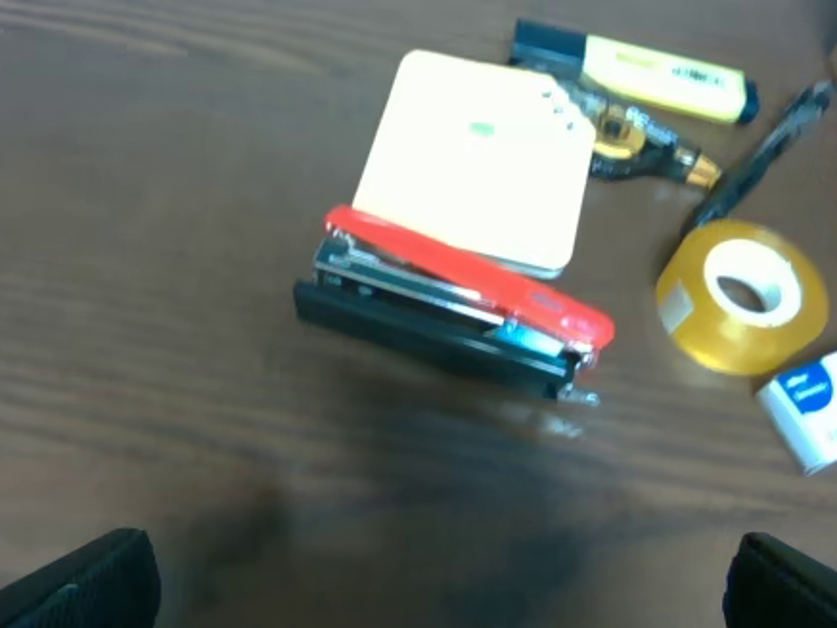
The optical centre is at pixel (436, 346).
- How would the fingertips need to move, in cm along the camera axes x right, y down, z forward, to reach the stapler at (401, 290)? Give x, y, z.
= -1.1, -5.2, 10.5
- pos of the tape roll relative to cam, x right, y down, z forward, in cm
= 10.2, -0.1, 20.8
